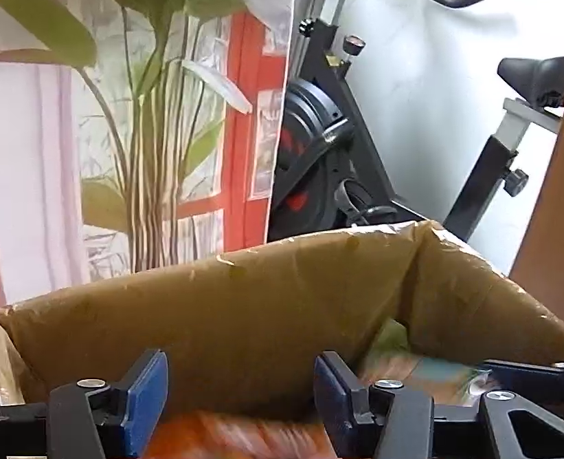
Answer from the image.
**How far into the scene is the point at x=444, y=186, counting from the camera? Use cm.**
138.2cm

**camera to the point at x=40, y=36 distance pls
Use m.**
0.366m

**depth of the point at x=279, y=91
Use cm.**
64.1cm

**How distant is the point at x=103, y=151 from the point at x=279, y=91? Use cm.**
26.3cm

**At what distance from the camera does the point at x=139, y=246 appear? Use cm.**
54.0cm

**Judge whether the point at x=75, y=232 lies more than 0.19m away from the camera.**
yes

